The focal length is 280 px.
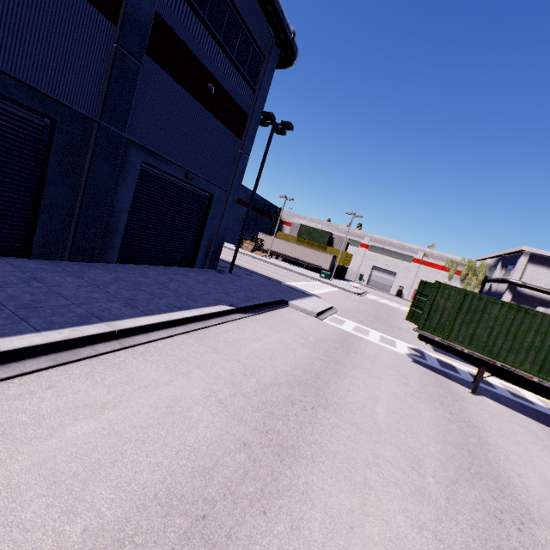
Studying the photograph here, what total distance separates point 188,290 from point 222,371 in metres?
5.42

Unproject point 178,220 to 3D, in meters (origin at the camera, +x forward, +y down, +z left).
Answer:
(14.41, -2.86, 5.06)

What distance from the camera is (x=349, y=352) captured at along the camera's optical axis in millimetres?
10508

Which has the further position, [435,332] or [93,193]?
[435,332]

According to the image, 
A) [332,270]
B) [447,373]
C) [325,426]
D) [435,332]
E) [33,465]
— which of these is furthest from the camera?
[332,270]

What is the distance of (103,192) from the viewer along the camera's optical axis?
33.0 ft

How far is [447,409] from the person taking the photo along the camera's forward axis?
26.7ft

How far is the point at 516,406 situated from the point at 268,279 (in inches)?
590

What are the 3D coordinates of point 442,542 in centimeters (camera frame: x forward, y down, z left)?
(371, 361, -225)

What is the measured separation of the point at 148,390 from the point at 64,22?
33.9ft

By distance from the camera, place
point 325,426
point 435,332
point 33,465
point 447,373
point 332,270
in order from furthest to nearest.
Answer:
point 332,270 > point 447,373 > point 435,332 > point 325,426 > point 33,465

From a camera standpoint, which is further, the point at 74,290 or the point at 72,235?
the point at 72,235

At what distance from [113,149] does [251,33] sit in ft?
33.2

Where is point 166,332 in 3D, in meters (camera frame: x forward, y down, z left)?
(7.16, 1.49, 2.83)

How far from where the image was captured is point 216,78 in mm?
13117

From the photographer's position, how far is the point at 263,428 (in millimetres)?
4820

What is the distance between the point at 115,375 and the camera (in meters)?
4.95

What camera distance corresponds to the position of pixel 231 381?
234 inches

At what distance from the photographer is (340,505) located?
3.78 metres

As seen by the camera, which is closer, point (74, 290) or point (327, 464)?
point (327, 464)

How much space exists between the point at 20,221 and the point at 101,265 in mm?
2730

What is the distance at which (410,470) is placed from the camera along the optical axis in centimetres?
495

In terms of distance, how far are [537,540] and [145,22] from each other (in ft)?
53.1
